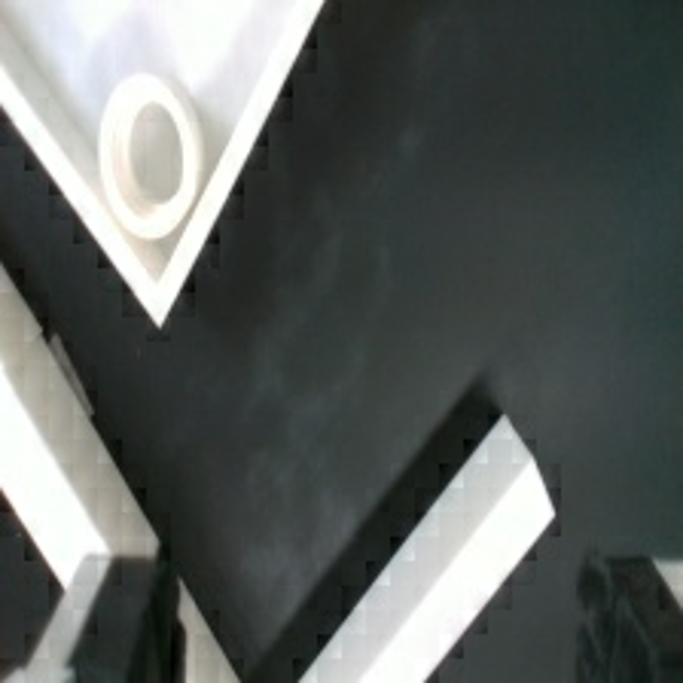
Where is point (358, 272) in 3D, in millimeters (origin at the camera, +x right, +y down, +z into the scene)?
(5, -16, 220)

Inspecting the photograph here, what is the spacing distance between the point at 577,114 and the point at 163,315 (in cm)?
18.8

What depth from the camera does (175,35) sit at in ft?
0.63

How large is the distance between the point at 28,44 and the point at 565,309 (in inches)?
9.53

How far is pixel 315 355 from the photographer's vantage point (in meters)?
0.22

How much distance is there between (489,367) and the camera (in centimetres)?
23.5

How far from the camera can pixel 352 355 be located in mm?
225

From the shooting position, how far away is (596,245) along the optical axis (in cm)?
23.3

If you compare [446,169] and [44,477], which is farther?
[446,169]

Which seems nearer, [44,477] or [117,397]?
[44,477]

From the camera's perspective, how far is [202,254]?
21.0cm

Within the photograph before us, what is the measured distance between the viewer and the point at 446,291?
8.93 inches

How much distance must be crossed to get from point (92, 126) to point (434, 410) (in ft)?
0.54

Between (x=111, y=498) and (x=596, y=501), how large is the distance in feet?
0.78

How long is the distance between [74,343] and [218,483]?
0.229 ft

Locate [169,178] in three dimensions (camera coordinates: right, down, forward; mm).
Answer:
(-74, -37, 201)

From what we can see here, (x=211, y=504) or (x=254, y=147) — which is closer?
(x=254, y=147)

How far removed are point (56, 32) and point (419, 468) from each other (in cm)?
18.8

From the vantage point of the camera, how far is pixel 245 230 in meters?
0.21

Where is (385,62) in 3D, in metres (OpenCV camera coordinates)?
(0.017, -0.066, 0.208)

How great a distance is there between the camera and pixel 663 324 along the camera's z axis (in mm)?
244
